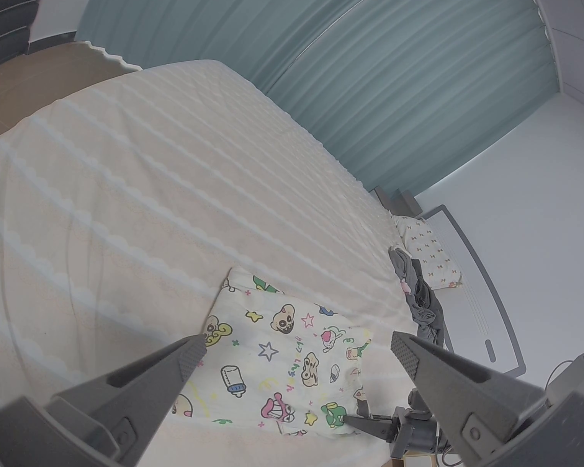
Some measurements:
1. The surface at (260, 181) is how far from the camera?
19.3 inches.
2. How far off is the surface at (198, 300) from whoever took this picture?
9.3 inches.
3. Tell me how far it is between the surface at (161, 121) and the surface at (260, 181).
10.7 inches.
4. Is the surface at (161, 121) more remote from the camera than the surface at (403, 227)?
No.
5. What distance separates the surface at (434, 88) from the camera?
42.1 inches.
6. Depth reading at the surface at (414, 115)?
49.3 inches.
